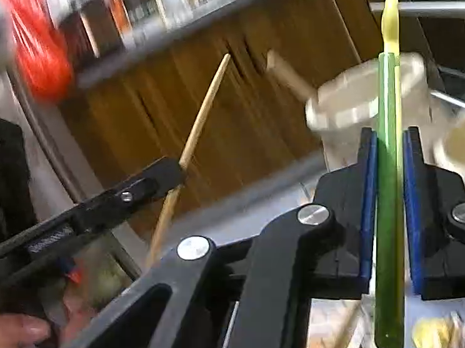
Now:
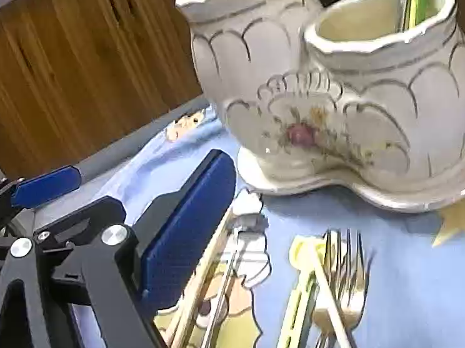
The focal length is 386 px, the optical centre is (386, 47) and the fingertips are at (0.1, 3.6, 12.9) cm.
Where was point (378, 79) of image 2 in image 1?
out of view
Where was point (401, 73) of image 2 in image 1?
out of view
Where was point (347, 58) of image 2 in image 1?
out of view
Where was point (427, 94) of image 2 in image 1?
out of view
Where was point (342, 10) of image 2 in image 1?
out of view
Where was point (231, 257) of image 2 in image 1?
[361, 337]
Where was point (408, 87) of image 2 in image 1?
out of view
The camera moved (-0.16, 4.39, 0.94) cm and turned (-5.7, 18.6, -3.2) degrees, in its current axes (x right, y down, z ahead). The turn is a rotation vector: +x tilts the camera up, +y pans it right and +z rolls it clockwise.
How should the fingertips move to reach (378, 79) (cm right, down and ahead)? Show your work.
Match in image 1: out of view, so can't triangulate
Depth by eye ≈ 17.4 cm
Right of the camera = (x - centre x) · depth / focal length = (378 - 386) · 17.4 / 386 = -0.4 cm
Down from the camera = (y - centre y) · depth / focal length = (79 - 47) · 17.4 / 386 = 1.4 cm
From the fingertips = (right, down, depth) - fingertips = (-0.4, 1.4, 17.4) - (0.1, 3.6, 12.9) = (-0.5, -2.2, 4.5) cm
Between the fingers? no
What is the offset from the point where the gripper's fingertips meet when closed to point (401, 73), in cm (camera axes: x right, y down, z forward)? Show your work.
Match in image 1: out of view, so can't triangulate
Depth by eye ≈ 17.3 cm
Right of the camera = (x - centre x) · depth / focal length = (401 - 386) · 17.3 / 386 = 0.7 cm
Down from the camera = (y - centre y) · depth / focal length = (73 - 47) · 17.3 / 386 = 1.2 cm
From the fingertips = (right, down, depth) - fingertips = (0.7, 1.2, 17.3) - (0.1, 3.6, 12.9) = (0.6, -2.4, 4.4) cm
Between the fingers? no
